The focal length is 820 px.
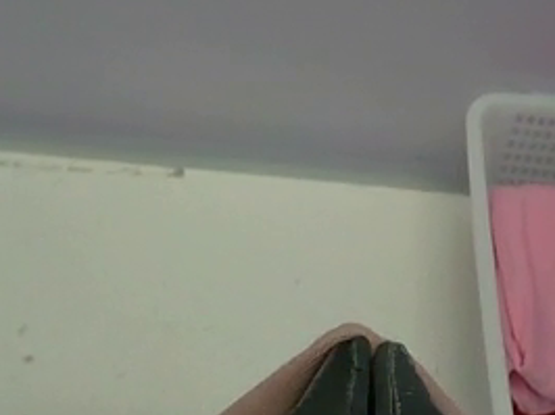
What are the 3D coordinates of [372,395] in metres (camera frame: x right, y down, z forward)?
(0.014, 0.027, 0.115)

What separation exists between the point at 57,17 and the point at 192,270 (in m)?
0.230

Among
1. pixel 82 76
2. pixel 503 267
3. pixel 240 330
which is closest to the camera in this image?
pixel 503 267

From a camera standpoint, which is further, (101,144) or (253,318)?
(101,144)

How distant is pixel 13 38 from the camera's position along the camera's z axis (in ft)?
2.343

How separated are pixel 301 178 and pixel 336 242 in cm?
8.5

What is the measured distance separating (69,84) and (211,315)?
24.1 centimetres

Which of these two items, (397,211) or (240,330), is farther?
(397,211)

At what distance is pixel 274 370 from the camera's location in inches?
25.85

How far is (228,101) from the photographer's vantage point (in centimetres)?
74.9

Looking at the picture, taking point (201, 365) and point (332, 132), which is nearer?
point (201, 365)

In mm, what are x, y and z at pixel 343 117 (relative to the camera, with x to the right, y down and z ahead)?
(61, -81, 754)

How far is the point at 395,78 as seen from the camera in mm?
714

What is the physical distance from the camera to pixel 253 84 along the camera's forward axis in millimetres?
731

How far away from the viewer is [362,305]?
2.290 ft

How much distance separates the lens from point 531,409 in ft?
1.914

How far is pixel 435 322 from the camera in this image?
691 millimetres

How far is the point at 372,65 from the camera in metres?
0.704

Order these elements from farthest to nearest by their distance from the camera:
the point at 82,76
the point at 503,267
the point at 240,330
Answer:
the point at 82,76 → the point at 240,330 → the point at 503,267

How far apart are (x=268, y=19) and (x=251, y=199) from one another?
0.168 metres

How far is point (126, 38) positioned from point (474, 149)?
301mm

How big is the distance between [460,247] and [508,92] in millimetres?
145

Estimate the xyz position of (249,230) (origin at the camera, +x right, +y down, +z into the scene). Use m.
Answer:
(-0.023, 0.021, 0.741)
